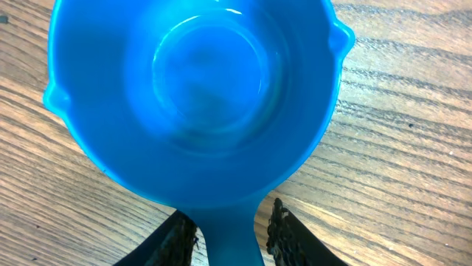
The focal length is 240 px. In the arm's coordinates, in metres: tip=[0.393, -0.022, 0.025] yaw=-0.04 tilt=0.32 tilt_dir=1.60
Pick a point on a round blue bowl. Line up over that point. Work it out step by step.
Round blue bowl: pixel (190, 93)
Going straight down, the gripper lands at: (234, 218)
Offset right in the image ≈ -0.022 m
Offset up in the image ≈ 0.049 m
Image right, in the arm's axes = (cos(yaw), sin(yaw)) = (cos(-0.04), sin(-0.04)) = (0.999, -0.040)
Image up, in the arm's axes = (-sin(yaw), cos(yaw)) = (0.040, 0.999)
Move = offset right × image right + offset up × image up = -0.022 × (0.999, -0.040) + 0.049 × (0.040, 0.999) = (-0.020, 0.050) m
Target = tip + move = (0.393, -0.022) + (-0.020, 0.050) = (0.373, 0.028) m
Distance to move = √((-0.020)² + 0.050²) = 0.054 m
Already lined up (within 0.02 m)? 0.054 ≥ 0.02, so no
